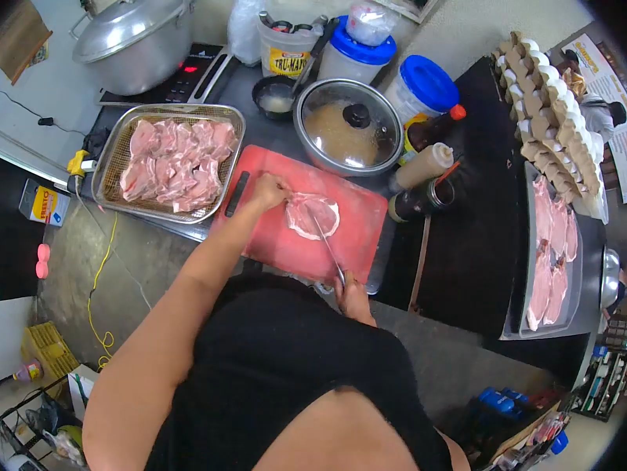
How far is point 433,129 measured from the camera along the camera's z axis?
1.582 ft

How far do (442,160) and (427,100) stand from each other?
0.160 metres

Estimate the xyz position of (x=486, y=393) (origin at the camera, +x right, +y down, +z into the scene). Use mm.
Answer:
(1696, 1481, 1470)

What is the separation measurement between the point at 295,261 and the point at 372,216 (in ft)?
0.733

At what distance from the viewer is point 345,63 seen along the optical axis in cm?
46.4

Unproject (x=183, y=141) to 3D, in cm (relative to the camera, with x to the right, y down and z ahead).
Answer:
(-29.8, -22.1, 46.8)

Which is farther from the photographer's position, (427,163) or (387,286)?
(387,286)

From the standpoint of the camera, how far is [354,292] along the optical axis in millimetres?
496

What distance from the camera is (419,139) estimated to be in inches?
19.63

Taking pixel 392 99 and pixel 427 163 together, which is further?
pixel 392 99

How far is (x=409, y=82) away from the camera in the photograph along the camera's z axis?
438mm

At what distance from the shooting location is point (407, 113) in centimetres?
51.8

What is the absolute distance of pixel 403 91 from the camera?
0.465 meters

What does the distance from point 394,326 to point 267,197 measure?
1.334 m

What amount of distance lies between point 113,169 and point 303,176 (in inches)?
19.59

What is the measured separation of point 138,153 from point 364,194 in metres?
0.588

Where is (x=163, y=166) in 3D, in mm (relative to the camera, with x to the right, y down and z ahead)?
(-337, -159, 454)

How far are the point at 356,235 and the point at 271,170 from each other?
0.850 feet

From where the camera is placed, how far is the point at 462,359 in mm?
1419

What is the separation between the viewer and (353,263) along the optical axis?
22.68 inches

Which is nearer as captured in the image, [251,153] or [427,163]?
[427,163]
